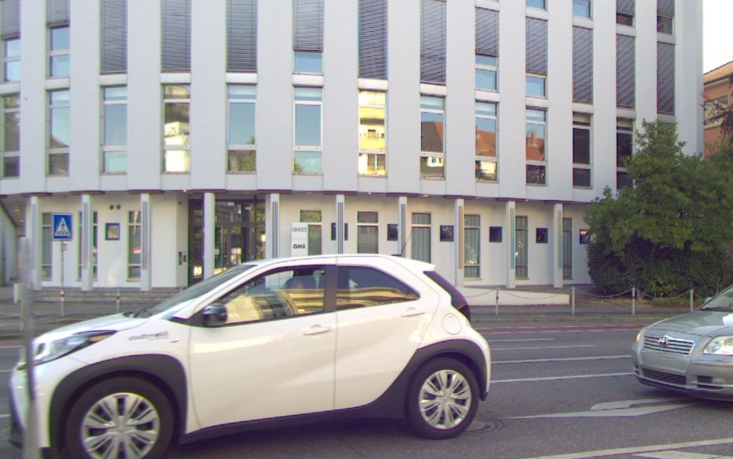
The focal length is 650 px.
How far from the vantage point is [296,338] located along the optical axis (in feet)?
16.3

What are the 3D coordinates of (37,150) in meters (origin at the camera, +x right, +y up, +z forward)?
(-12.39, 2.85, 26.37)

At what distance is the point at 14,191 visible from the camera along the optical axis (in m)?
27.6

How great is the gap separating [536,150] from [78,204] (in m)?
20.9

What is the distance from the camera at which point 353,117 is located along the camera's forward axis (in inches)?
981

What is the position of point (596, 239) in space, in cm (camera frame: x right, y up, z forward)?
(953, -37, 2609)

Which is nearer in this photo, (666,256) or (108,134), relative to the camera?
(666,256)

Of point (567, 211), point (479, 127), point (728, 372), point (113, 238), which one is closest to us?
point (728, 372)

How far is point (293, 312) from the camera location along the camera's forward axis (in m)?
5.29

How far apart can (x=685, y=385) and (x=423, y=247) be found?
20571 mm

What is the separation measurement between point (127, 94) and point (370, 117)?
32.4ft

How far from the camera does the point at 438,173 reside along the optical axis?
25.7m

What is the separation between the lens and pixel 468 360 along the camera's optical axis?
18.3 feet

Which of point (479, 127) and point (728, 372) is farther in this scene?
point (479, 127)

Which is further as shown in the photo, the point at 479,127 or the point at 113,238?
the point at 479,127

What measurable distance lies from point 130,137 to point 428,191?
11442mm

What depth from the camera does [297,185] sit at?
80.8 ft

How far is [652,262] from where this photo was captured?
79.8 feet

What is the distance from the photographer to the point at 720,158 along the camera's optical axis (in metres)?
21.7

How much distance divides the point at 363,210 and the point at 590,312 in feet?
32.9

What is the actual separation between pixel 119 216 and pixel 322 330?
934 inches

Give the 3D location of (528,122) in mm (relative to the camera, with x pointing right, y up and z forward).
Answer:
(7630, 4807, 29963)

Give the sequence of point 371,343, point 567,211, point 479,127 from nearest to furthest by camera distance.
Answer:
point 371,343
point 567,211
point 479,127
